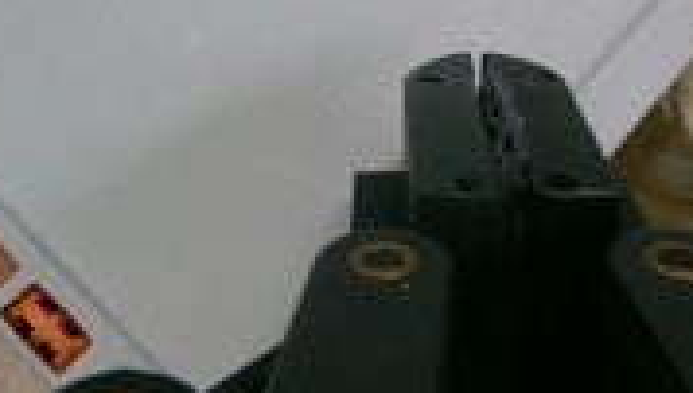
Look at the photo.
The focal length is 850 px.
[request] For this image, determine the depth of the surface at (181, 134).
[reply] 0.119 meters
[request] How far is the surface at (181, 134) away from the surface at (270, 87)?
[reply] 0.015 meters
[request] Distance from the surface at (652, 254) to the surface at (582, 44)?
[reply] 0.055 meters
